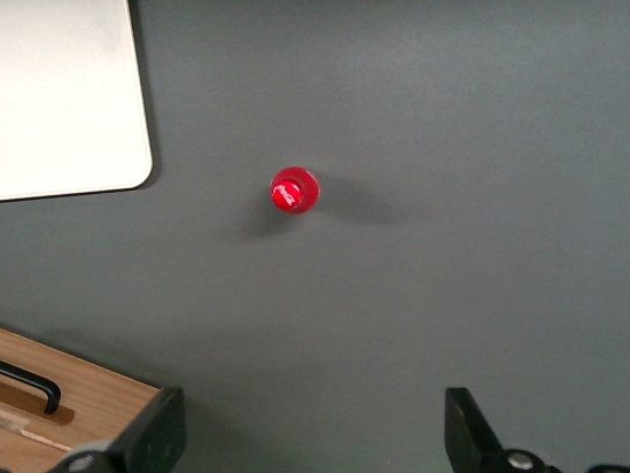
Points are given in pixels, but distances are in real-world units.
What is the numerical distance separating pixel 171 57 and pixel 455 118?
378 mm

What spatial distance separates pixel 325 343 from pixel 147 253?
0.276 meters

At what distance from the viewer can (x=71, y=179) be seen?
603 mm

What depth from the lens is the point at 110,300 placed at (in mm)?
625

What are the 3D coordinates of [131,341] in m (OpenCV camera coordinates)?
(-0.258, 0.148, 0.632)

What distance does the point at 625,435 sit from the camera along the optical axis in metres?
0.638

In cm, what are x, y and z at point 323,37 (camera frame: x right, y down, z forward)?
(1.1, -25.7, 57.3)

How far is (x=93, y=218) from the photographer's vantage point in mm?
610

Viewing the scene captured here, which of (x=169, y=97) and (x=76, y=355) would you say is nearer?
(x=169, y=97)

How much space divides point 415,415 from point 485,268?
23.9 cm

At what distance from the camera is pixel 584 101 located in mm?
576

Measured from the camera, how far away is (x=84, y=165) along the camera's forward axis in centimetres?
60.1

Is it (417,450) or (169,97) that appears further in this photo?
(417,450)

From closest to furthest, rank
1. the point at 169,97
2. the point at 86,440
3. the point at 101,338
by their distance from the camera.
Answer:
the point at 86,440 → the point at 169,97 → the point at 101,338

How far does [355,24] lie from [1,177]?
50.7cm

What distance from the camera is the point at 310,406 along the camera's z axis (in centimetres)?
64.0

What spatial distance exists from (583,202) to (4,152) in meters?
0.784

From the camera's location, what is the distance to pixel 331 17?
570 mm

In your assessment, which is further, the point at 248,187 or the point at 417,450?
the point at 417,450

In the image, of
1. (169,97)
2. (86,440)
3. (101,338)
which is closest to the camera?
(86,440)

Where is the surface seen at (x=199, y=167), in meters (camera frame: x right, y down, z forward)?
(-0.153, -0.092, 0.598)

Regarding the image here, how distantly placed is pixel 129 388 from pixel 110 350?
0.061 metres

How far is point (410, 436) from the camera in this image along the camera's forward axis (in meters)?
0.644
